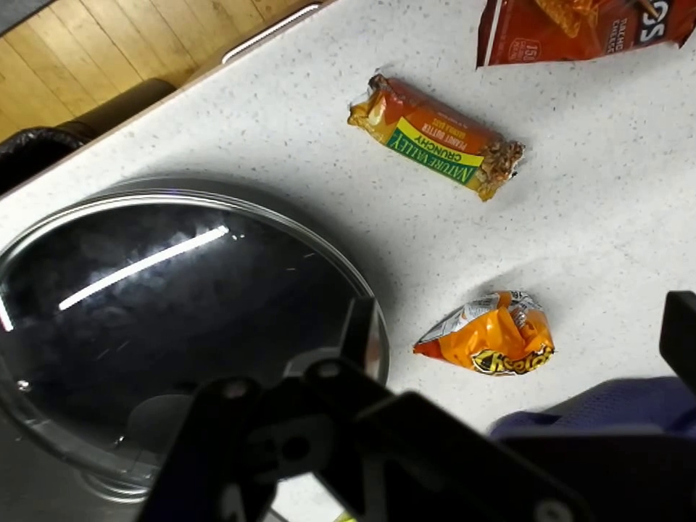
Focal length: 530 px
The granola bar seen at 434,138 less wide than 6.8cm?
Yes
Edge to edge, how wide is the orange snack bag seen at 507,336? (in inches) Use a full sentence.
The width across the orange snack bag seen at 507,336 works out to 2.6in.
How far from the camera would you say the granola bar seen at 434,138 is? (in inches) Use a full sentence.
The range from the camera to the granola bar seen at 434,138 is 13.8in.
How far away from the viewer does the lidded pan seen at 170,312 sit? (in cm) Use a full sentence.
The distance between the lens and the lidded pan seen at 170,312 is 40.4cm.
